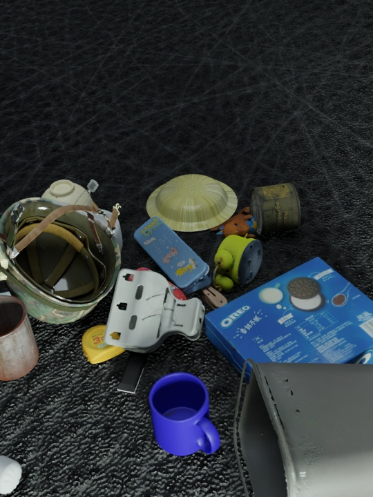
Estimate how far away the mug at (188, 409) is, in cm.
86.3
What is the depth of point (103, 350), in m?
0.99
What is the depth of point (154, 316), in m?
0.94
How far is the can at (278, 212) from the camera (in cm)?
118.8
